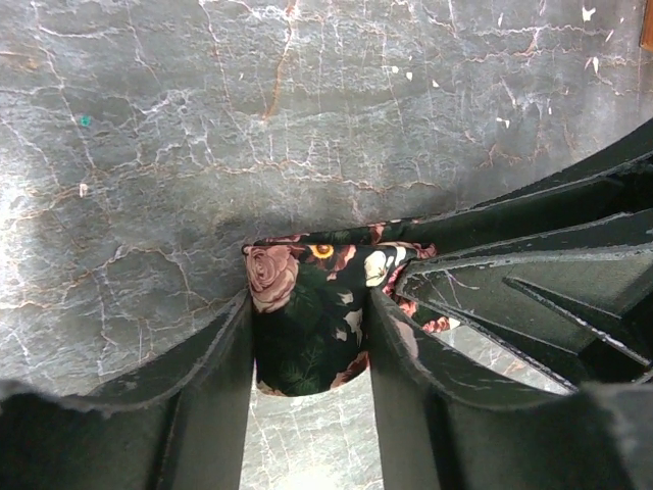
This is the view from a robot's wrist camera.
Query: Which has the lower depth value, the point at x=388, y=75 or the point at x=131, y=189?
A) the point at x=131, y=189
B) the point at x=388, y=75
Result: A
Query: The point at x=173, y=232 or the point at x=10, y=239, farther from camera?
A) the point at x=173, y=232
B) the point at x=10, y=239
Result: A
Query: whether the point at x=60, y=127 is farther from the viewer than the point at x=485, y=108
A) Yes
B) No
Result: B
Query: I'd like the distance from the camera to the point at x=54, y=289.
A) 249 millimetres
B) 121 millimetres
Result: B
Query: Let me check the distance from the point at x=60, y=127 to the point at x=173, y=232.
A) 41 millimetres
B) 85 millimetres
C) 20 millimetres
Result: A
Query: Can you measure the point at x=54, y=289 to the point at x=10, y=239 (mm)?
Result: 17 millimetres
